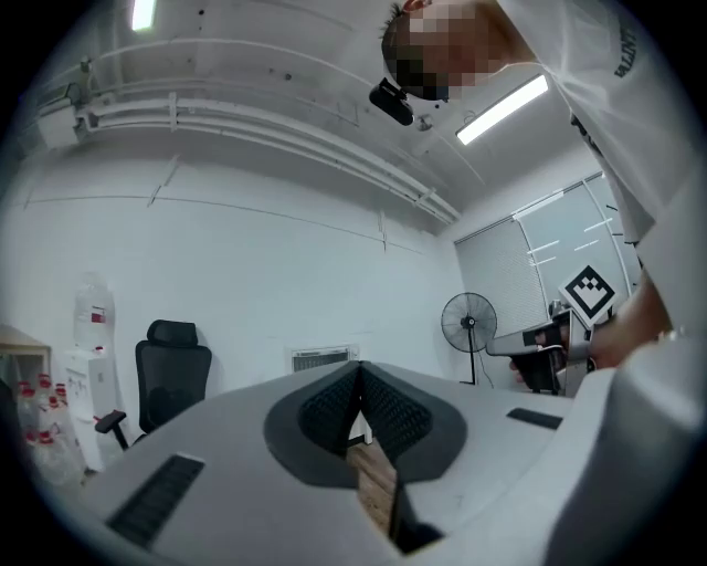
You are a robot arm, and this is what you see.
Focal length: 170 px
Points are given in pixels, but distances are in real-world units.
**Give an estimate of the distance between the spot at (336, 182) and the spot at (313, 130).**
0.82 metres

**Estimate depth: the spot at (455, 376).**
2.20 metres

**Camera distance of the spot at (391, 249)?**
2.12 metres

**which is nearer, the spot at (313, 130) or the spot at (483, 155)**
the spot at (313, 130)

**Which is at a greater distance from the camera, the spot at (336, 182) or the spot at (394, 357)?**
the spot at (336, 182)

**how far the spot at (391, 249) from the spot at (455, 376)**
2.20 metres

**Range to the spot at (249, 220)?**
1.26 metres

